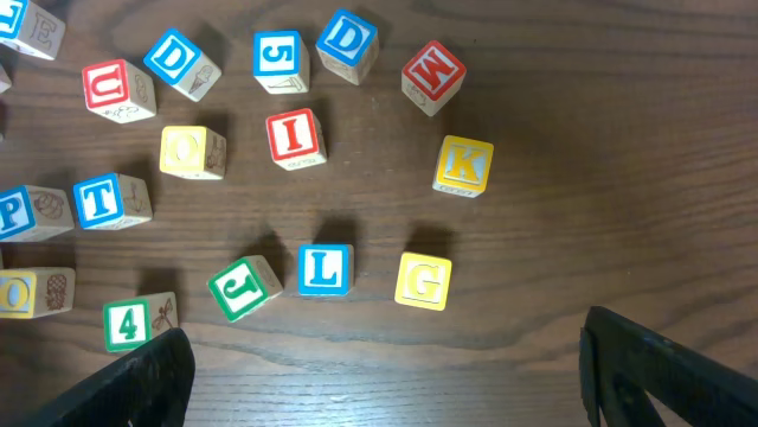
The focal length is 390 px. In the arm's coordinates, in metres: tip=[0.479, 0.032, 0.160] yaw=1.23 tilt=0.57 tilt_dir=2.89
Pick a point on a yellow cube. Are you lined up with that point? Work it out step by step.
Yellow cube: at (422, 288)
Going straight down, the gripper lands at: (390, 297)
Gap right in the picture ≈ 0.019 m
Gap up in the picture ≈ 0.007 m
Picture right, in the arm's axes = (cos(yaw), sin(yaw)) = (cos(1.23), sin(1.23)) = (0.334, 0.942)
Picture up, in the arm's axes = (-sin(yaw), cos(yaw)) = (-0.942, 0.334)
Move = gap right × picture right + gap up × picture up = 0.019 × (0.334, 0.942) + 0.007 × (-0.942, 0.334) = (0.000, 0.020) m
Goal = tip + move = (0.479, 0.032) + (0.000, 0.020) = (0.479, 0.052) m
Distance to move = √(0.000² + 0.020²) = 0.02000 m
Lined up (within 0.02 m)? 0.02000 ≥ 0.02, so no
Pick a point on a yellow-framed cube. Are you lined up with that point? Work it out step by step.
Yellow-framed cube: at (193, 147)
Going straight down, the gripper lands at: (390, 297)
Gap right in the picture ≈ -0.126 m
Gap up in the picture ≈ 0.094 m
Picture right, in the arm's axes = (cos(yaw), sin(yaw)) = (cos(1.23), sin(1.23)) = (0.334, 0.942)
Picture up, in the arm's axes = (-sin(yaw), cos(yaw)) = (-0.942, 0.334)
Move = gap right × picture right + gap up × picture up = -0.126 × (0.334, 0.942) + 0.094 × (-0.942, 0.334) = (-0.131, -0.087) m
Goal = tip + move = (0.479, 0.032) + (-0.131, -0.087) = (0.348, -0.055) m
Distance to move = √((-0.131)² + (-0.087)²) = 0.157 m
Lined up (within 0.02 m)? 0.157 ≥ 0.02, so no
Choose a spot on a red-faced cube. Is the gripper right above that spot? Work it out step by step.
Red-faced cube: at (120, 93)
Going straight down, the gripper lands at: (390, 297)
Gap right in the picture ≈ -0.177 m
Gap up in the picture ≈ 0.131 m
Picture right, in the arm's axes = (cos(yaw), sin(yaw)) = (cos(1.23), sin(1.23)) = (0.334, 0.942)
Picture up, in the arm's axes = (-sin(yaw), cos(yaw)) = (-0.942, 0.334)
Move = gap right × picture right + gap up × picture up = -0.177 × (0.334, 0.942) + 0.131 × (-0.942, 0.334) = (-0.183, -0.123) m
Goal = tip + move = (0.479, 0.032) + (-0.183, -0.123) = (0.296, -0.091) m
Distance to move = √((-0.183)² + (-0.123)²) = 0.220 m
Lined up (within 0.02 m)? 0.220 ≥ 0.02, so no
